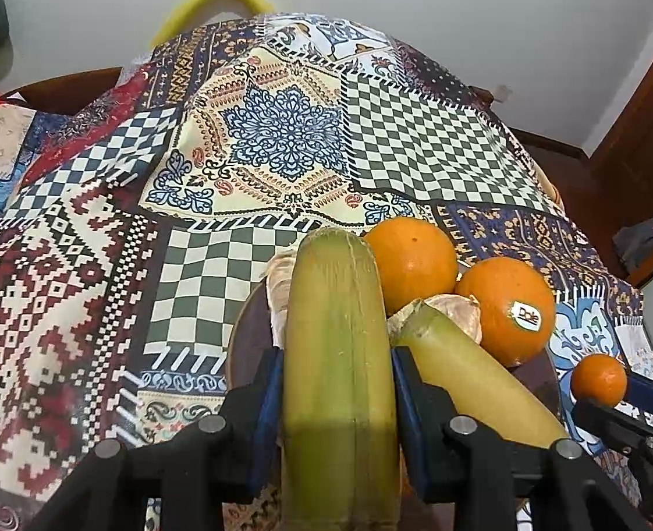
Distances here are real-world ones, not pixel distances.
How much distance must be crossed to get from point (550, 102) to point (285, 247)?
191.3 cm

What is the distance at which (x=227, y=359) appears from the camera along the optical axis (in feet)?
0.54

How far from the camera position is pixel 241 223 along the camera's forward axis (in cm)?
23.8

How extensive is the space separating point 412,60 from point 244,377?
494mm

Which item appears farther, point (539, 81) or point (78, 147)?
point (539, 81)

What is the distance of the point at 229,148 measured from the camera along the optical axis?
290 millimetres

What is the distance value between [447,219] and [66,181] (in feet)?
1.14

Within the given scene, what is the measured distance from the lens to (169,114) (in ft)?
1.03

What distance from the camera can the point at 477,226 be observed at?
302 millimetres

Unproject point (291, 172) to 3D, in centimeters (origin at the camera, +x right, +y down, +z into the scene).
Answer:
(-2.9, -7.6, 28.5)

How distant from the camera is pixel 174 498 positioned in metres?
0.05

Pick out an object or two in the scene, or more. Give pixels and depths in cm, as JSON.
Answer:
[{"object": "patchwork cloth", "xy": [280, 136], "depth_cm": 31.5}, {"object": "brown plate", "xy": [245, 339], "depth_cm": 17.5}]

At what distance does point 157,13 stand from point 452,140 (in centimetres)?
114.0

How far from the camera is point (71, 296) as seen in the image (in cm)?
15.5

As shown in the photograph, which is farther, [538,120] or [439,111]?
[538,120]

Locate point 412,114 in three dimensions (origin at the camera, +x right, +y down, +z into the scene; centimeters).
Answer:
(10.4, -18.4, 40.1)

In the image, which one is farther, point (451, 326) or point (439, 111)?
point (439, 111)

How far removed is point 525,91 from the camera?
140.6 centimetres
